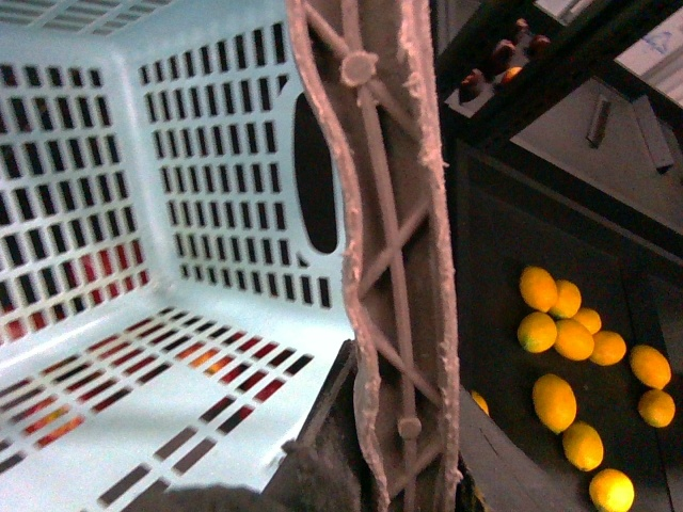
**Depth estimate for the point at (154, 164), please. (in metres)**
Roughly 0.319 m.

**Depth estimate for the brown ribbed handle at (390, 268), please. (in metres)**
Roughly 0.069 m.

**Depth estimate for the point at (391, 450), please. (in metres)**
Roughly 0.072 m.

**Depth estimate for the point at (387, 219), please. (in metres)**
Roughly 0.067 m.

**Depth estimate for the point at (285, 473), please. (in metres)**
Roughly 0.061 m.

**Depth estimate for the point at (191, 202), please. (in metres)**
Roughly 0.318 m.

